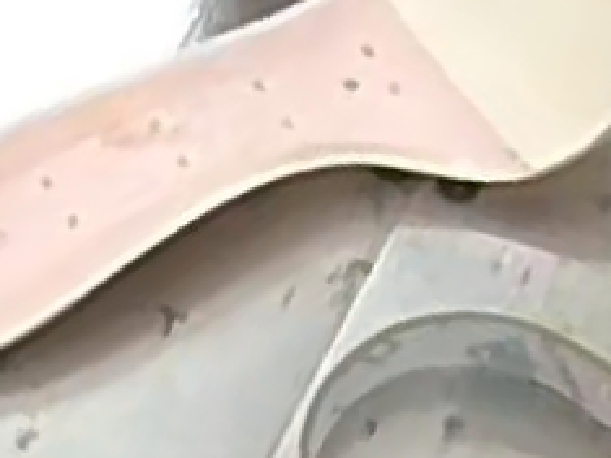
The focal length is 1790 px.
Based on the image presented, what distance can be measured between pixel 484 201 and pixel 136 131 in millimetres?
83

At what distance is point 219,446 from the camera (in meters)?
0.389

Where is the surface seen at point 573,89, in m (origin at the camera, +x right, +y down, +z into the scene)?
(0.061, -0.032, 0.406)

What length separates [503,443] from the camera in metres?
0.390

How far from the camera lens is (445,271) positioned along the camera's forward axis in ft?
1.332

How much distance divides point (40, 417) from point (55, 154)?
5.9 cm

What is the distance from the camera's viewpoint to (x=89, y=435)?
0.389 metres

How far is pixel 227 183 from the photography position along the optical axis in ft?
1.340

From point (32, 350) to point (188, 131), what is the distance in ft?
0.200

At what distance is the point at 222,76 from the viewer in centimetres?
42.1

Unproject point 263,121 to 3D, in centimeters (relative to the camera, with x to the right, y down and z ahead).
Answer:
(-1.0, -2.5, 41.6)

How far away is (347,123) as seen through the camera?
417 millimetres

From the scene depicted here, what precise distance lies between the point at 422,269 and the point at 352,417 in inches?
1.52

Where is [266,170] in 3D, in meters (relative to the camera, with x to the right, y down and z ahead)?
(-0.009, -0.013, 0.412)

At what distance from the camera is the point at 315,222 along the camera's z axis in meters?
0.417

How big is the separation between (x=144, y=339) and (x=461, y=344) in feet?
0.234

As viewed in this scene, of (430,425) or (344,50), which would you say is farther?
(344,50)

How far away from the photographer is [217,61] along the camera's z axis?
1.390 ft

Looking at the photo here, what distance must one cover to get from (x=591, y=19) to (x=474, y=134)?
0.038m
